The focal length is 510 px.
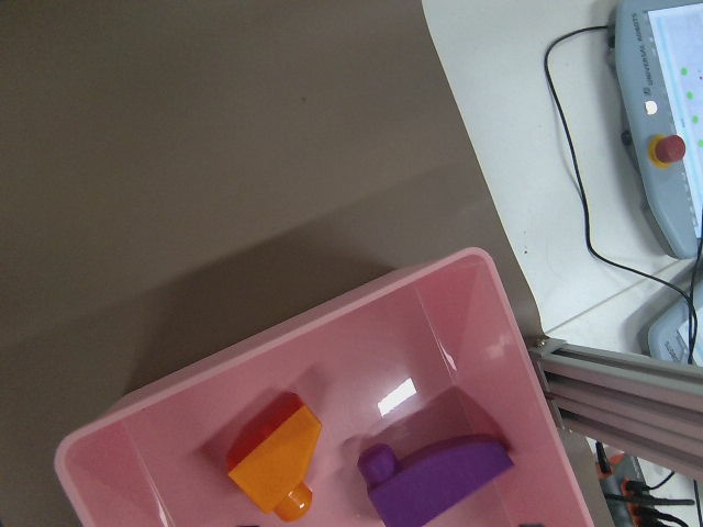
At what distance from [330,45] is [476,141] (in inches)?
8.43

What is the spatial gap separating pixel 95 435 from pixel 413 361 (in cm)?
21.7

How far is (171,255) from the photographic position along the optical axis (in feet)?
1.111

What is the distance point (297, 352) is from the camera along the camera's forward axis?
35.9 centimetres

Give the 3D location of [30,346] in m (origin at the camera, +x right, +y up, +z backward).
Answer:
(-0.198, -0.049, -0.313)

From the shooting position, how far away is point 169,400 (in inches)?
13.16

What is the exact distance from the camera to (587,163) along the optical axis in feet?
1.866

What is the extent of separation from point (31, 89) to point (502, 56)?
17.23 inches

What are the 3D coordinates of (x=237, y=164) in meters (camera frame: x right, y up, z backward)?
(-0.079, 0.071, -0.352)

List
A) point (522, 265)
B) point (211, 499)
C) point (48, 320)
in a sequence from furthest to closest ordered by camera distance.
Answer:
point (522, 265)
point (211, 499)
point (48, 320)

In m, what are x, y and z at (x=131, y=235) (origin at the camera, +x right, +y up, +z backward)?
(-0.143, 0.020, -0.332)

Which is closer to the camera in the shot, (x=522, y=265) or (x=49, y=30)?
(x=49, y=30)

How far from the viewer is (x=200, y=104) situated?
0.346 metres

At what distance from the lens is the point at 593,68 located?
0.574 m

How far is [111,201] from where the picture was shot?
1.079 ft

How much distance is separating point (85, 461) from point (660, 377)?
12.28 inches

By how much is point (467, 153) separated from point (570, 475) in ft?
0.788

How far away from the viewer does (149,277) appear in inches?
13.15

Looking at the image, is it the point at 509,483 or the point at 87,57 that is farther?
the point at 509,483

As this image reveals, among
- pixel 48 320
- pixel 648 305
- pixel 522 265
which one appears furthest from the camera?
pixel 648 305

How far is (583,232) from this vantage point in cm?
56.5

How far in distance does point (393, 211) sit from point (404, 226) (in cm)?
1.4
